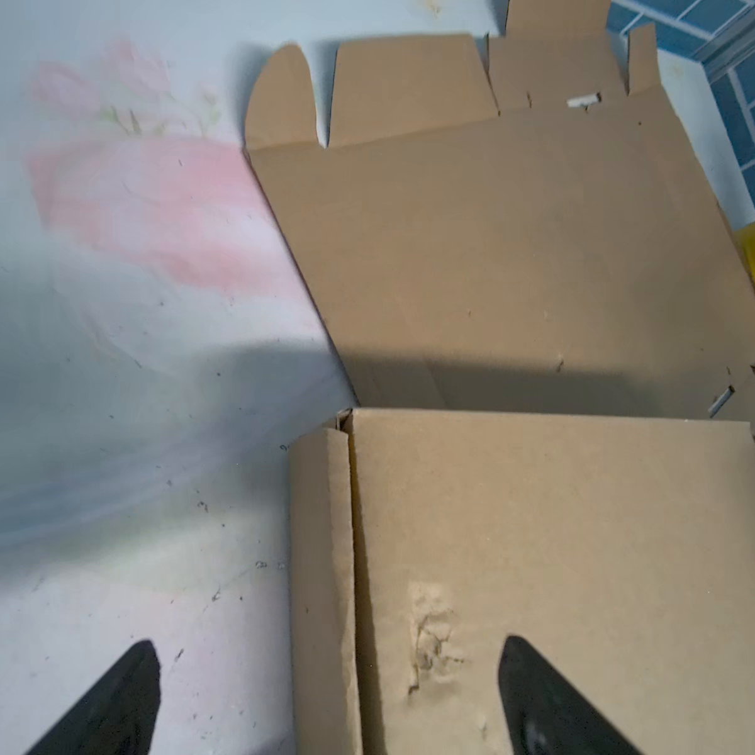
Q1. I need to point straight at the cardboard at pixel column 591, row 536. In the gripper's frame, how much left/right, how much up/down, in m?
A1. right by 0.116 metres, then down by 0.038 metres

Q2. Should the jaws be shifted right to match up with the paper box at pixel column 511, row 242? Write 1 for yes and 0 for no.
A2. 1

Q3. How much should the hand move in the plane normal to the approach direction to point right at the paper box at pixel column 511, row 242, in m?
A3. right by 0.134 metres, then up by 0.055 metres

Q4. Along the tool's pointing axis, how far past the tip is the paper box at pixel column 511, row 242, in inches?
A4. 9.7 inches

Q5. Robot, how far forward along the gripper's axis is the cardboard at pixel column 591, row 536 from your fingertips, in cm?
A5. 7.7 centimetres

